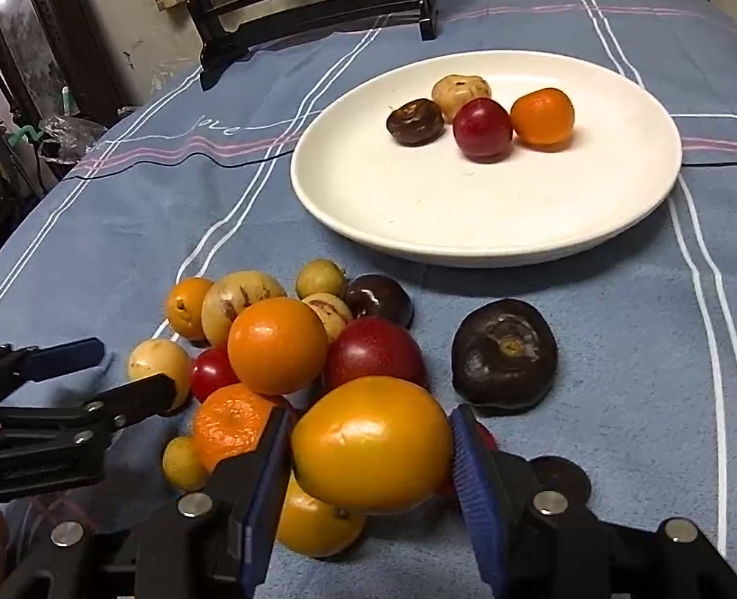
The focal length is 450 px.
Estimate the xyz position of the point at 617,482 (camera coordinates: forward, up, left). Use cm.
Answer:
(14.1, -6.9, -9.4)

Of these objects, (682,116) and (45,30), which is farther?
(45,30)

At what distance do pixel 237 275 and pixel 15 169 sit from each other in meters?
2.032

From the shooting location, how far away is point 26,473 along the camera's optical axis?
0.393 feet

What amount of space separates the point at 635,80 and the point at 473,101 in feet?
0.571

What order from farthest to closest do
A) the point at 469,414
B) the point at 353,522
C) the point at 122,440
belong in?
the point at 122,440 > the point at 353,522 > the point at 469,414

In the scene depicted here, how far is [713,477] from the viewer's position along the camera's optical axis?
12.6 centimetres

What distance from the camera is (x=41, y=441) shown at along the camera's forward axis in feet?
0.419

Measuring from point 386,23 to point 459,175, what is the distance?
454 millimetres

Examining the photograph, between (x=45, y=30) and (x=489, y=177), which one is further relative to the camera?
(x=45, y=30)

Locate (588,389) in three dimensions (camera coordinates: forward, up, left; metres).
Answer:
(0.170, -0.037, -0.092)

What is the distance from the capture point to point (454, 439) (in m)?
0.109

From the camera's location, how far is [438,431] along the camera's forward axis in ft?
0.354

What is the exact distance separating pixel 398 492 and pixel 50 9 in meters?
1.807

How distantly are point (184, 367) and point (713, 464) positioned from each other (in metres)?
0.243

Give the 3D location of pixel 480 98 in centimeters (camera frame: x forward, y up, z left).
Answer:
(26.8, 13.1, -7.2)

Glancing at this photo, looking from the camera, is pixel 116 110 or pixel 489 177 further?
pixel 116 110

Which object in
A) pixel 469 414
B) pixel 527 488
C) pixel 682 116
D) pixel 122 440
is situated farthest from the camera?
pixel 682 116

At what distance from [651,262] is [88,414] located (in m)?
0.268

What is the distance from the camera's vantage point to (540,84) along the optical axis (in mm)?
317

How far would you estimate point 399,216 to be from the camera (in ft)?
0.877

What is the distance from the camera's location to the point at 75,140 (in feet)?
3.697

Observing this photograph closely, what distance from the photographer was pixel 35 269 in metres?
0.386
